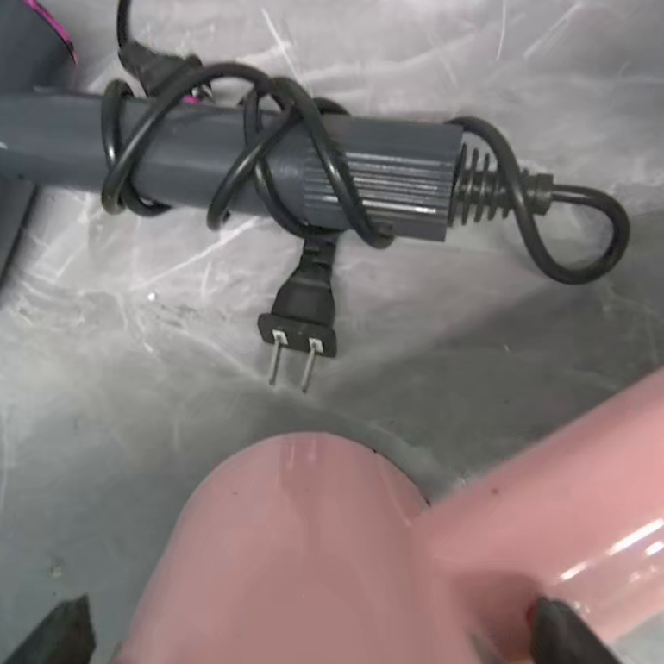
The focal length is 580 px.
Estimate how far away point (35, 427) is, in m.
0.21
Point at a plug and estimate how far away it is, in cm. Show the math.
Location: (295, 325)
Edges: (261, 314), (334, 314)
Size in pixels = 334 − 261 = 73 px
Real size ≈ 2.4 cm
Depth = focal length × real size ÷ size in pixels = 580 × 2.4 ÷ 73 = 19.1 cm
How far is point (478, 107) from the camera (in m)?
0.21
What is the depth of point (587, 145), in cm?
19.9
